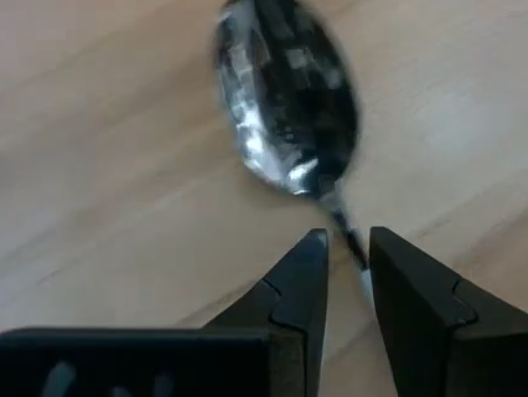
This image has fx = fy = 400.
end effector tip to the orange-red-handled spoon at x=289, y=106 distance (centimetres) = 4.2
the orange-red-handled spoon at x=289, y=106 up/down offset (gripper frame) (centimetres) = up by 3.6
